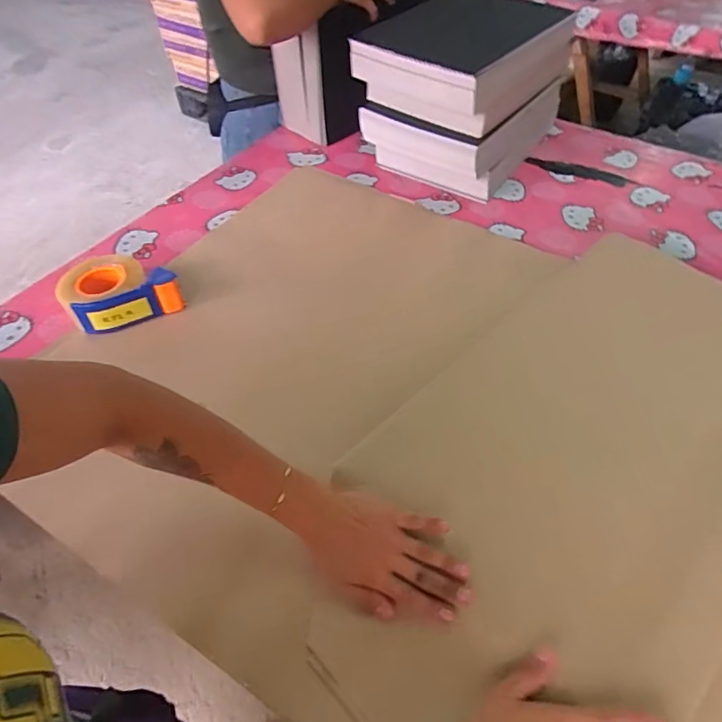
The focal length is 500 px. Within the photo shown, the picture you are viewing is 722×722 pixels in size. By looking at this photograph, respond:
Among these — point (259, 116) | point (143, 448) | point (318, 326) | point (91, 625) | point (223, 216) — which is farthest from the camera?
point (91, 625)

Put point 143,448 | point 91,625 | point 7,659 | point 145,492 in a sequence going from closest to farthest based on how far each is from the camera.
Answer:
point 7,659, point 143,448, point 145,492, point 91,625

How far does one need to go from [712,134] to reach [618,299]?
2.18 meters

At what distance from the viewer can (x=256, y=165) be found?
107.7 cm

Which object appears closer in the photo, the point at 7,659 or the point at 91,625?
the point at 7,659

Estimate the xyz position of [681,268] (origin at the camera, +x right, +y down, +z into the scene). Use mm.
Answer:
(481, -139, 745)

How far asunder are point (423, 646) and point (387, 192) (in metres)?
0.81

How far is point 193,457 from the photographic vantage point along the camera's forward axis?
0.44 metres

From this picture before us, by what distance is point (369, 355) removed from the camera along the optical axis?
2.530 feet

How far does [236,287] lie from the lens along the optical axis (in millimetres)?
837

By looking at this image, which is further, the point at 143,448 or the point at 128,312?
the point at 128,312

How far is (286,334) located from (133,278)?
0.798 feet

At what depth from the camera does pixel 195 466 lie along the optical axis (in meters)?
0.45

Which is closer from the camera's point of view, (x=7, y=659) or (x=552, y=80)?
(x=7, y=659)

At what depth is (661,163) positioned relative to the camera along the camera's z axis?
3.653 feet

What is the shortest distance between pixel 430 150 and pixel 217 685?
132.1 cm

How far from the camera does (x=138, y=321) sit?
760 millimetres

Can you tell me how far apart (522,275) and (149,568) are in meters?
0.67

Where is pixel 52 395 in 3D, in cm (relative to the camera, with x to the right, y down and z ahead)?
(-23.4, 2.6, 37.5)

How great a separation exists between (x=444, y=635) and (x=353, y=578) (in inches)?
4.70

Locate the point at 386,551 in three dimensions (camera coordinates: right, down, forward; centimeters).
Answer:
(2.5, 19.0, 49.4)

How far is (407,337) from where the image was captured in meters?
0.79

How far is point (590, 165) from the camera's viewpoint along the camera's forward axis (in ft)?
3.63
